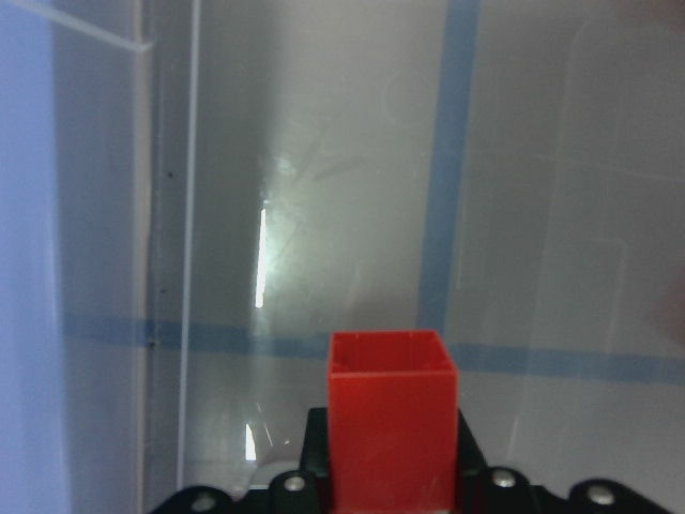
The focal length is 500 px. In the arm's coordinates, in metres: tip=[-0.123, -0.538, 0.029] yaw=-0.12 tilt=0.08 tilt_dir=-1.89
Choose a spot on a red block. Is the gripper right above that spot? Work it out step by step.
Red block: at (392, 418)
Going straight down, the gripper lands at: (383, 436)
Error right in the picture ≈ 0.000 m
Error up in the picture ≈ 0.023 m
Picture right, in the arm's axes = (cos(yaw), sin(yaw)) = (cos(-0.12), sin(-0.12)) = (0.993, -0.120)
Picture up, in the arm's axes = (-sin(yaw), cos(yaw)) = (0.120, 0.993)
Move = error right · picture right + error up · picture up = 0.000 · (0.993, -0.120) + 0.023 · (0.120, 0.993) = (0.003, 0.023) m
Target = tip + move = (-0.123, -0.538) + (0.003, 0.023) = (-0.120, -0.515) m
Distance to move = √(0.003² + 0.023²) = 0.023 m
Lined up (within 0.02 m)? 0.023 ≥ 0.02, so no
